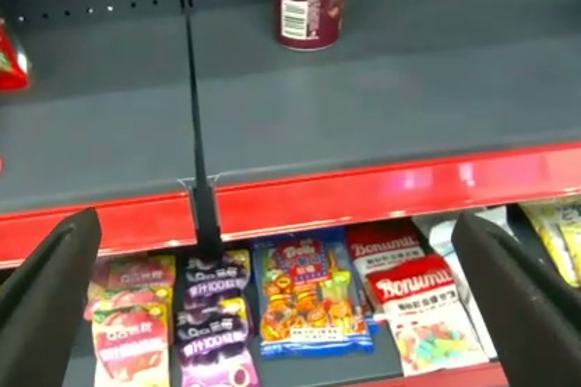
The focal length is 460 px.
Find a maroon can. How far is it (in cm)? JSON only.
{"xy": [319, 30], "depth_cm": 42.3}
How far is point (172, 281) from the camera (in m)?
0.749
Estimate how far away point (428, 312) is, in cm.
67.0
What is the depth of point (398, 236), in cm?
77.2
